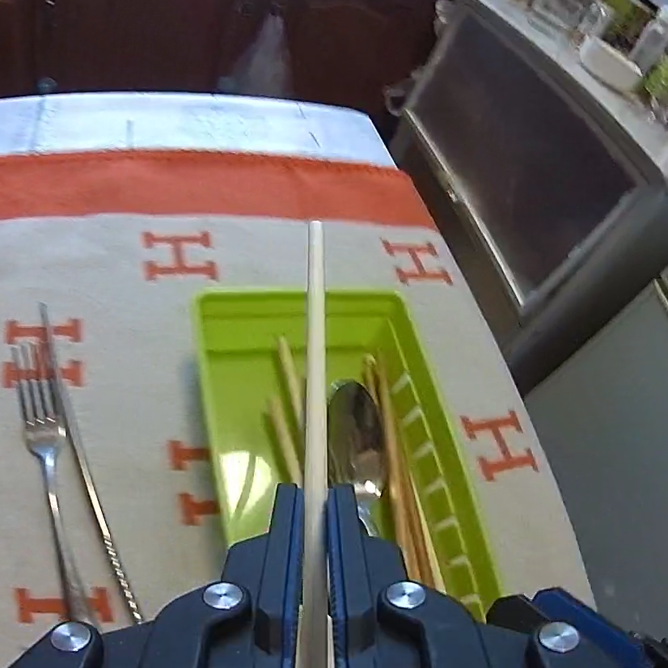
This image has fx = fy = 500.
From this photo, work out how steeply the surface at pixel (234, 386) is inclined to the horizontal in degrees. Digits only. 1
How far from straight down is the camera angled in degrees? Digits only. 40
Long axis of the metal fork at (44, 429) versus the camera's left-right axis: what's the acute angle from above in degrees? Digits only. 65
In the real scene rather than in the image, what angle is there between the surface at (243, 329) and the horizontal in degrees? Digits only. 81
